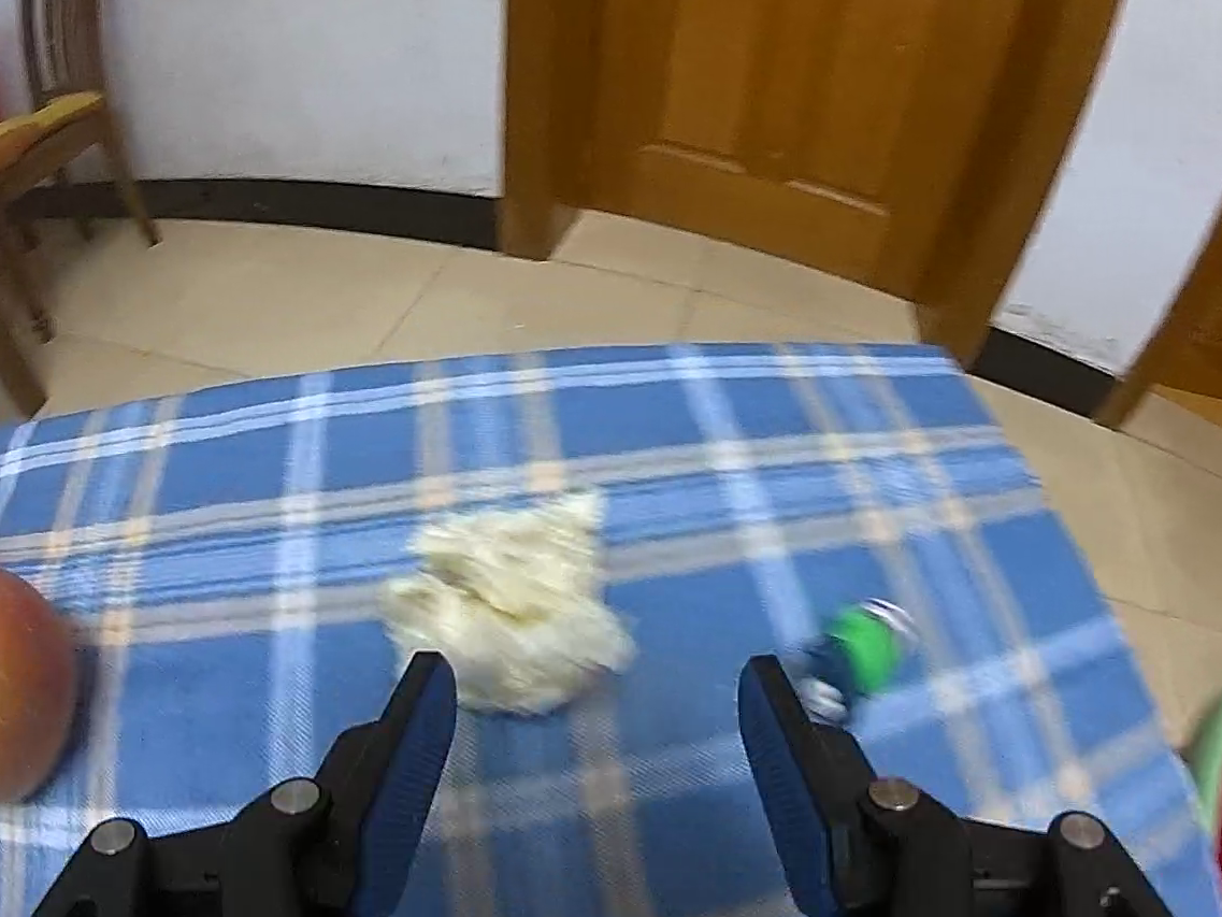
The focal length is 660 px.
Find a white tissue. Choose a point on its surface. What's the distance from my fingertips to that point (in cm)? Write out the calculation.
Where the fingertips would meet: pixel (603, 672), depth: about 13.1 cm
White tissue: pixel (502, 595), depth: about 15.2 cm
Forward = object depth - fingertip depth = 15.2 - 13.1 = 2.1 cm
Right of the fingertips: about -2.4 cm
Down from the fingertips: about -1.3 cm
Distance = sqrt(forward^2 + right^2 + down^2) = sqrt(2.1^2 + (-2.4)^2 + (-1.3)^2) = 3.4 cm
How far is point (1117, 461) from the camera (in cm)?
109.5
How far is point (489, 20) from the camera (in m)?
0.90
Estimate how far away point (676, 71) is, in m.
1.11
